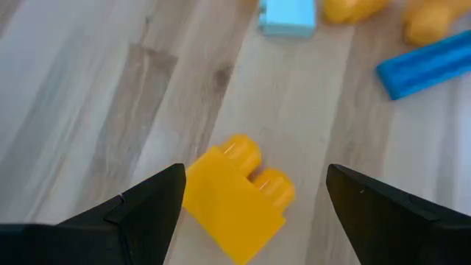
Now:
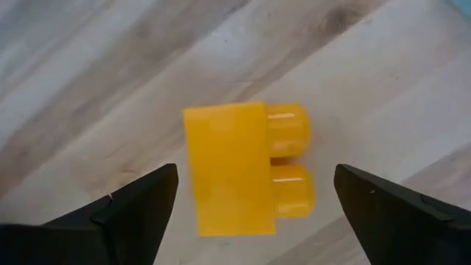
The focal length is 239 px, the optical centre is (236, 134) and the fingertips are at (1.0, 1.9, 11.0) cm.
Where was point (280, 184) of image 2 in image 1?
[265, 188]
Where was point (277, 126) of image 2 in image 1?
[234, 155]
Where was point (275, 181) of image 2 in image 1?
[261, 188]
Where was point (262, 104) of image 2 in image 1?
[215, 147]
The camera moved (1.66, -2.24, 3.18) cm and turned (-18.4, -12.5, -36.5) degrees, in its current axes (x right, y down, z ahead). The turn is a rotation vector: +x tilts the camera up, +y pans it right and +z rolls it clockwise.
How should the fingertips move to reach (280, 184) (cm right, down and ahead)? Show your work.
In image 1: (265, 188)
Lens distortion: small
Without the rotation = (265, 188) rotated by (18.4, 12.5, 36.5) degrees = (300, 139)
Parallax in y = 139 - 184 = -45 px
Pixels from centre = 139 - 134 = 5 px
Depth = (focal length * move down - pixels from centre * move ahead) / parallax = (239 * (-2.24) - 5 * 3.18) / (-45) = (-535.36 - 15.9) / (-45) = -551.26 / (-45) = 12.3 cm
Right of the camera = (x - centre x) * depth / focal length = (280 - 236) * 12.3 / 239 = 2.3 cm
Down from the camera = (y - centre y) * depth / focal length = (184 - 134) * 12.3 / 239 = 2.6 cm
Offset = (right, down, depth) - fingertips = (2.3, 2.6, 12.3) - (1.0, 1.9, 11.0) = (1.3, 0.7, 1.3) cm
If I closed now, would that point be between the fingertips? maybe
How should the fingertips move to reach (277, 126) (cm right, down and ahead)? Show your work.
In image 1: (234, 155)
Lens distortion: small
Without the rotation = (234, 155) rotated by (18.4, 12.5, 36.5) degrees = (296, 93)
Parallax in y = 93 - 126 = -33 px
Pixels from centre = 93 - 134 = -41 px
Depth = (focal length * move down - pixels from centre * move ahead) / parallax = (239 * (-2.24) - (-41) * 3.18) / (-33) = (-535.36 - (-130.38)) / (-33) = -404.98 / (-33) = 12.3 cm
Right of the camera = (x - centre x) * depth / focal length = (277 - 236) * 12.3 / 239 = 2.1 cm
Down from the camera = (y - centre y) * depth / focal length = (126 - 134) * 12.3 / 239 = -0.4 cm
Offset = (right, down, depth) - fingertips = (2.1, -0.4, 12.3) - (1.0, 1.9, 11.0) = (1.1, -2.3, 1.3) cm
If I closed now, would that point be between the fingertips? no
